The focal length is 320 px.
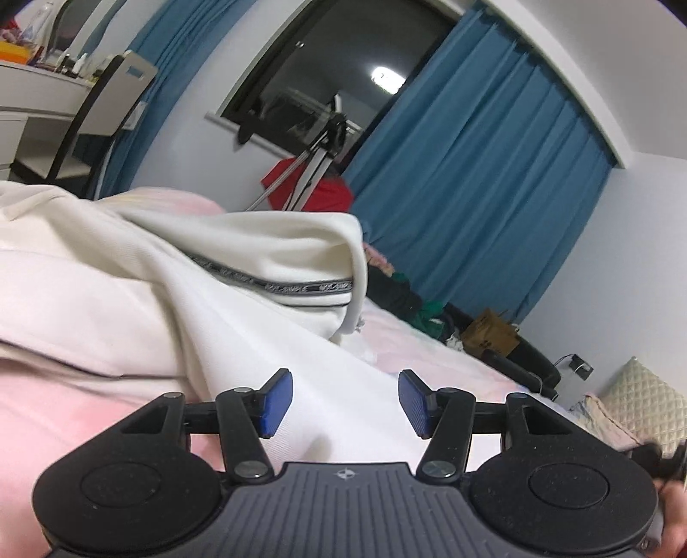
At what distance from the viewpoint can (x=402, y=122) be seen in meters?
1.556

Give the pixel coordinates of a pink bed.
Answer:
[65, 429]

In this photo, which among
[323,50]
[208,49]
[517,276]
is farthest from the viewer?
[517,276]

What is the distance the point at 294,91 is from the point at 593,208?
7.445 feet

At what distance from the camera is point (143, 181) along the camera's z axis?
1531 mm

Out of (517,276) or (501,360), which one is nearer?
(501,360)

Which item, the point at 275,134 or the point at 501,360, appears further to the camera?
the point at 275,134

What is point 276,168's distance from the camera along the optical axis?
136.9 centimetres

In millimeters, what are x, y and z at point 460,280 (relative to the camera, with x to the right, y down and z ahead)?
(706, -106, 1924)

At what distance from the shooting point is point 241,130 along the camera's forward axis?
5.062 feet

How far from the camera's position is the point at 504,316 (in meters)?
2.093

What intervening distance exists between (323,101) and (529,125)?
4.335ft

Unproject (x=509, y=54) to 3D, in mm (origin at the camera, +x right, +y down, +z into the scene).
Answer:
(1022, -1537, 1392)

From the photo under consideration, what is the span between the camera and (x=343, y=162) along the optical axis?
5.605 ft

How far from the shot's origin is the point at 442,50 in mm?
1403

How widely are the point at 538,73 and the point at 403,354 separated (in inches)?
85.78

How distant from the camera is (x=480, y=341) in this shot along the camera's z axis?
1807 mm

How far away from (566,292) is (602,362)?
0.615 m
